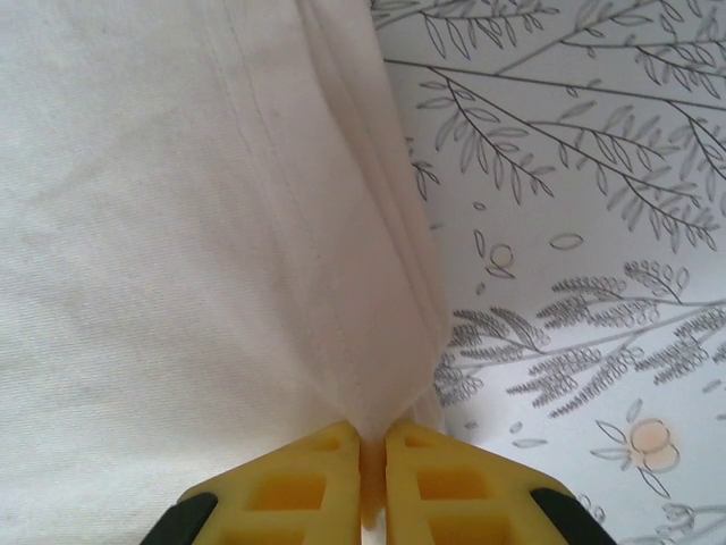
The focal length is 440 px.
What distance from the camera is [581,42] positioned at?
102 millimetres

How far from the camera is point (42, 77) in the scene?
0.089m

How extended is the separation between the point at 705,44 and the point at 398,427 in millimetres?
111

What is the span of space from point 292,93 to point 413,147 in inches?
1.32

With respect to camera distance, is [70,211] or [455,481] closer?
[455,481]

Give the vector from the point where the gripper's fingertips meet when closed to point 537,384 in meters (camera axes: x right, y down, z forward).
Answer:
(0.045, -0.005, 0.026)

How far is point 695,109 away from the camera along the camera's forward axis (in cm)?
10.4

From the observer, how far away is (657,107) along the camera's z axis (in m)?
0.104

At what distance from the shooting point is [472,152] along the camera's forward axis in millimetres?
107

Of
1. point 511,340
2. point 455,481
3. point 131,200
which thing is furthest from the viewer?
point 511,340

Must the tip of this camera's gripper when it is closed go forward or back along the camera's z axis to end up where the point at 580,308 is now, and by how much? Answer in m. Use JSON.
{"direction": "forward", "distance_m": 0.021}

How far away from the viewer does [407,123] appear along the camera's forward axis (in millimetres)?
106

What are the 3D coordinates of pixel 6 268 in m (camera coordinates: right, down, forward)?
(-0.077, -0.001, 0.094)

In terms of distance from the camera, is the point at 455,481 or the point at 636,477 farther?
the point at 636,477

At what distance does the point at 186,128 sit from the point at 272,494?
0.236 ft

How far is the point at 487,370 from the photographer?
0.118 metres

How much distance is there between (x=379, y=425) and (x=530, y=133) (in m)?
0.076

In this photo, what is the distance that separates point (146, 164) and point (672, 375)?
14.0 cm

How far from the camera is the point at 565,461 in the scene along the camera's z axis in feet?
0.405

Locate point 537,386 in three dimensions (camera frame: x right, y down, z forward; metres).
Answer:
(0.046, 0.031, 0.119)

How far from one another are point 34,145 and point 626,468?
167mm

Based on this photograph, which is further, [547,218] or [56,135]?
[547,218]

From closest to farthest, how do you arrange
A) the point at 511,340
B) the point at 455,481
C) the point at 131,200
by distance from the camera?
the point at 455,481
the point at 131,200
the point at 511,340

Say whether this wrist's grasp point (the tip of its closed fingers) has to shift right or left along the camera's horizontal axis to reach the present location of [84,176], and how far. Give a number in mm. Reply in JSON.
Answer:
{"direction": "left", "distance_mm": 60}

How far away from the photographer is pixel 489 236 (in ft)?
0.365

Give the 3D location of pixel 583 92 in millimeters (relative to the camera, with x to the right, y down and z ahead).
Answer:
(51, -43, 104)

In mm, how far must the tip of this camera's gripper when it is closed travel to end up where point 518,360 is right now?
48
